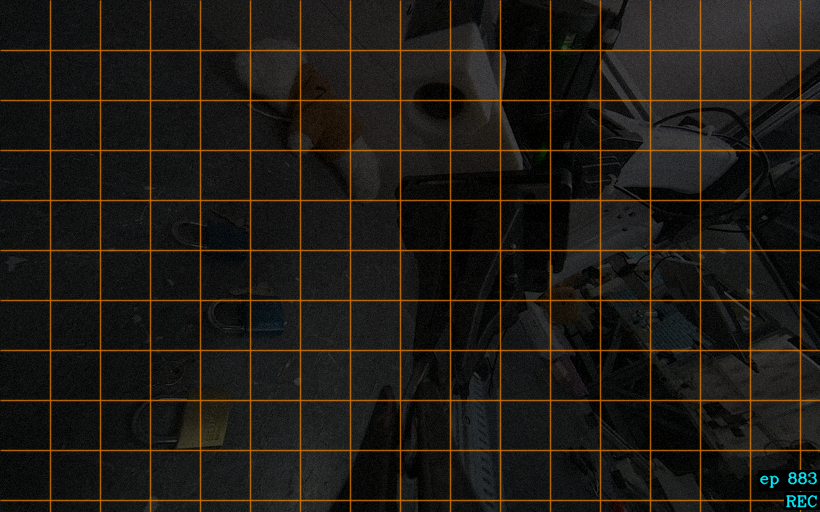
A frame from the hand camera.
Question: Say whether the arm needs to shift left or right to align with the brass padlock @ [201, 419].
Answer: Left

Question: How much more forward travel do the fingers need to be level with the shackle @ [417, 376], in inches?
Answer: 0.2 inches

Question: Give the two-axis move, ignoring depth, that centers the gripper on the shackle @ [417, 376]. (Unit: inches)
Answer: 0.1 inches to the right / 0.3 inches up

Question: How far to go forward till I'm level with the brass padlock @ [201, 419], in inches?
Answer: 2.5 inches

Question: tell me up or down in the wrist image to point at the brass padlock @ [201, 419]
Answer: Down

